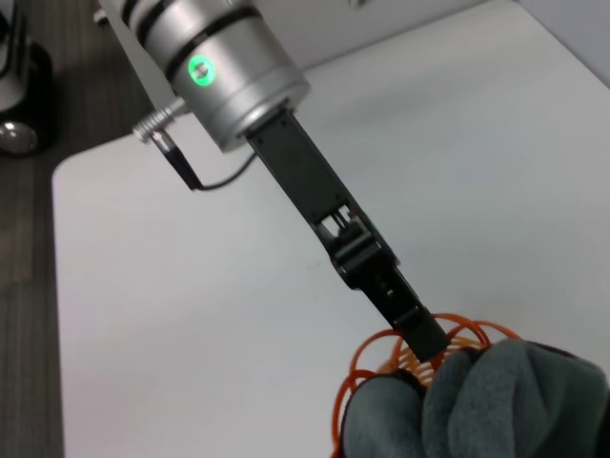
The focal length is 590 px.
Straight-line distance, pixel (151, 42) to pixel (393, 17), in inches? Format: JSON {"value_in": 16.2}
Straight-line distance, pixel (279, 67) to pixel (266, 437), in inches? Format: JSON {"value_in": 11.3}
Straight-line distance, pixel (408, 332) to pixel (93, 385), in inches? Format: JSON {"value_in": 12.7}
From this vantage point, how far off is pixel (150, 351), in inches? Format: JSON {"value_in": 19.0}
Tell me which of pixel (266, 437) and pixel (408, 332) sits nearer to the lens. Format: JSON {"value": "pixel (408, 332)"}
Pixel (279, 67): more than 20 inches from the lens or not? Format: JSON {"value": false}
